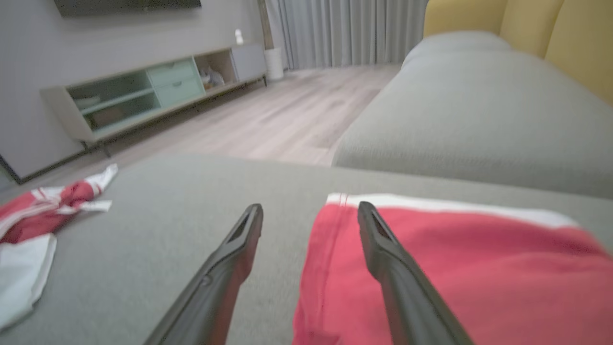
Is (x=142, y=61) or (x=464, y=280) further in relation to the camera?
(x=142, y=61)

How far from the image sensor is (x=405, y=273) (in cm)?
7.2

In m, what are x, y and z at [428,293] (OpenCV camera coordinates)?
(0.034, 0.029, 0.065)

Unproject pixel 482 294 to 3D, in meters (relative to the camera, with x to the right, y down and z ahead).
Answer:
(0.081, 0.047, 0.106)

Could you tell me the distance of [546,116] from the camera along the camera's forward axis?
0.414 meters

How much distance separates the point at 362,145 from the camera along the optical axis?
18.90 inches

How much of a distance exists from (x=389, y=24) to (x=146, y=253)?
11.542 feet

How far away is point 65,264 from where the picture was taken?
0.796ft

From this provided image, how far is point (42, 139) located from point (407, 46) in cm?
361.8

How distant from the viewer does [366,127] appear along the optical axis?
1.689 feet

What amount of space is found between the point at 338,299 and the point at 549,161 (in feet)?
1.390

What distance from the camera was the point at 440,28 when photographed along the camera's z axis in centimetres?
203.3

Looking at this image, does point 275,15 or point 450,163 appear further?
point 275,15

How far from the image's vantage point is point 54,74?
1495 mm

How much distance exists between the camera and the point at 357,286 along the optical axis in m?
0.130

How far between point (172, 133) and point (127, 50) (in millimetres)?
780

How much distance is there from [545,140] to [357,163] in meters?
0.304

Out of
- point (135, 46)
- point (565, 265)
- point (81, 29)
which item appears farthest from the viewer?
point (135, 46)

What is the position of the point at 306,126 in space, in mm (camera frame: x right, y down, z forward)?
(-5, -435, 1562)

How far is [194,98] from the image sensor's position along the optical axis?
2047 mm

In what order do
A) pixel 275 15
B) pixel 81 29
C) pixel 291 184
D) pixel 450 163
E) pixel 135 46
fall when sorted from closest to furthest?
pixel 291 184 → pixel 450 163 → pixel 81 29 → pixel 135 46 → pixel 275 15

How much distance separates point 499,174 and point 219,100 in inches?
107.81
